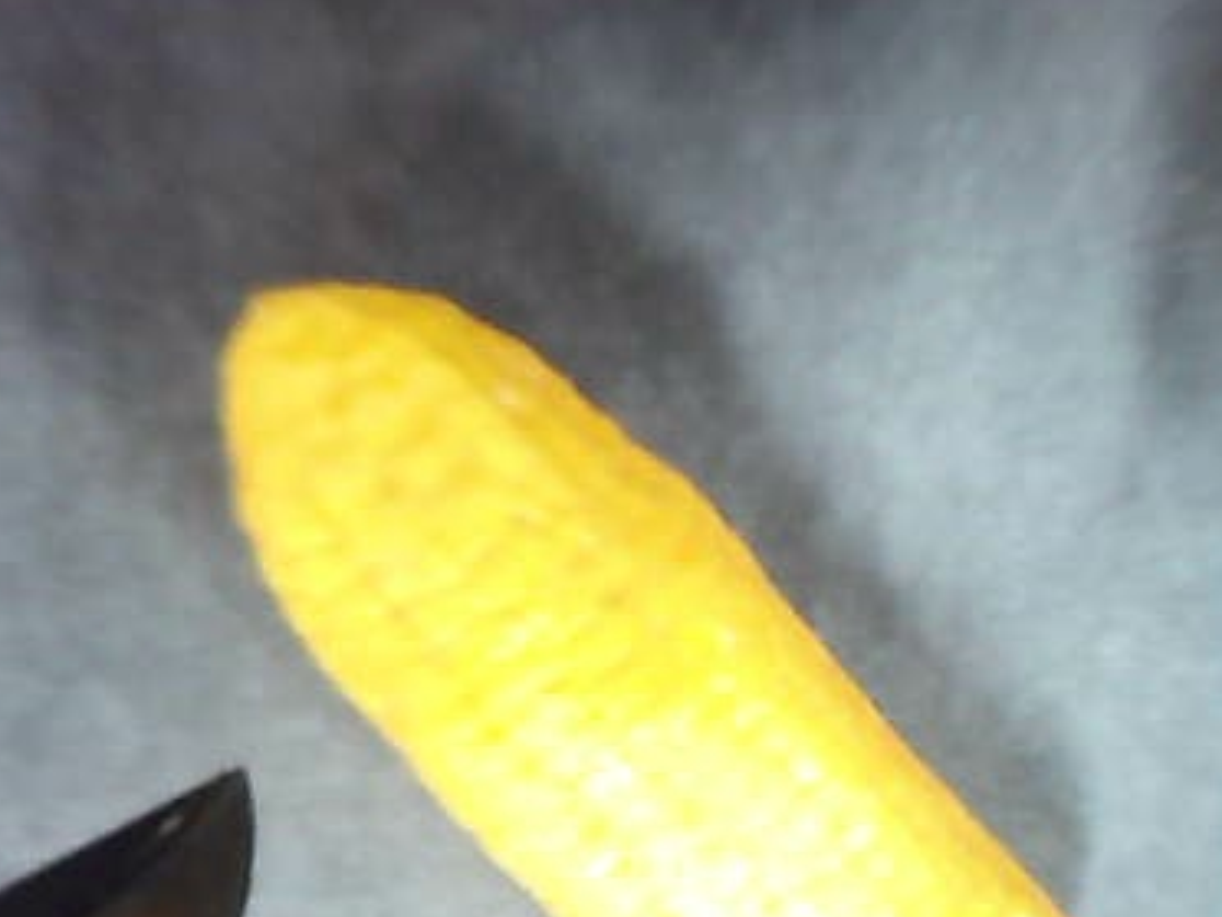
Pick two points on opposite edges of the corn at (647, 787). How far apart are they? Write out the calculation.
Actual size ~ 3.8 cm
Endpoints: (529, 891), (816, 639)
Size in the image = sqrt((816 - 529)**2 + (891 - 639)**2) = 382 px
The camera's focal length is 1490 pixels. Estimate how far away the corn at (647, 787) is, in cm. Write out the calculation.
Depth = focal length * actual size / size in the image = 1490 * 3.8 / 382 = 14.8 cm
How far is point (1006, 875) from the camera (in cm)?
16.3
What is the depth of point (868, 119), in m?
0.167
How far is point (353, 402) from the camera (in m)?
0.137
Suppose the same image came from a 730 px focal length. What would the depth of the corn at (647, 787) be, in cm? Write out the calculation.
Depth = focal length * actual size / size in the image = 730 * 3.8 / 382 = 7.3 cm
